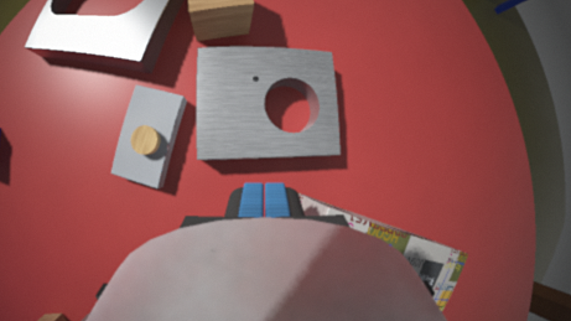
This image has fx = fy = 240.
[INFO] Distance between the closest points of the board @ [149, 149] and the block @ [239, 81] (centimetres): 1.0
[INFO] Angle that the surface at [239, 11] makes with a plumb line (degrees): 1
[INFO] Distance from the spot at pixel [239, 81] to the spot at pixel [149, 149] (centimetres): 7.4
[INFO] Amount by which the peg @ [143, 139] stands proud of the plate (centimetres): 0.8
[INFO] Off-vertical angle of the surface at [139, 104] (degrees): 90
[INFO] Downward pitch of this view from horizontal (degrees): 77
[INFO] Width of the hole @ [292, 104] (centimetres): 3.9
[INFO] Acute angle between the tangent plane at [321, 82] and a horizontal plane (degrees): 0
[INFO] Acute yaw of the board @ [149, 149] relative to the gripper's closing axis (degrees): 74
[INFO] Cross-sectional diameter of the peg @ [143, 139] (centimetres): 1.9
